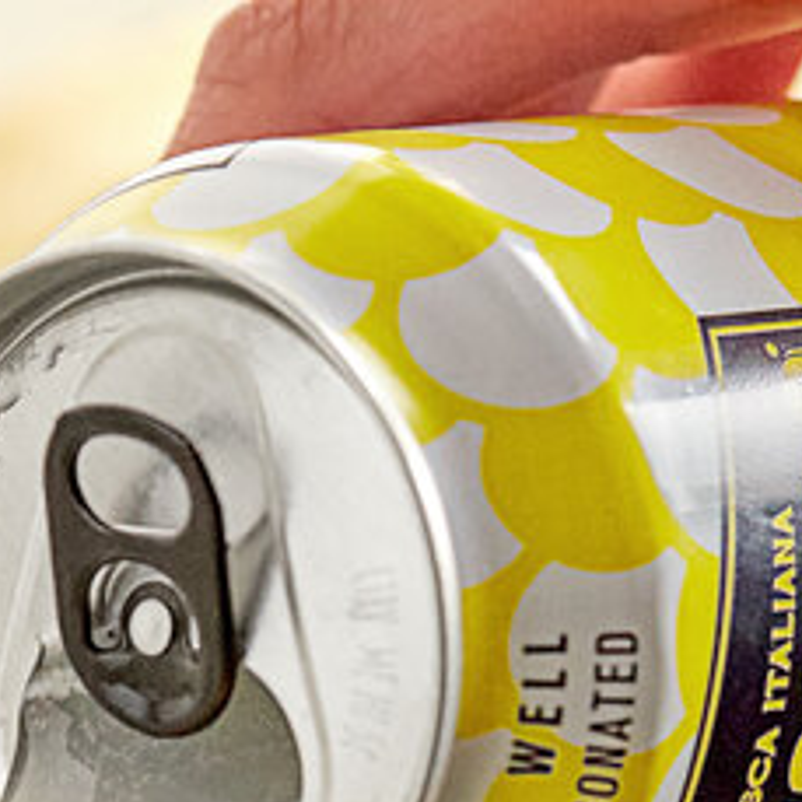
Prompt: Next: overall length of the pull tab on can seen at (141, 579). In mm, please. Leave out the unit.
Response: 24

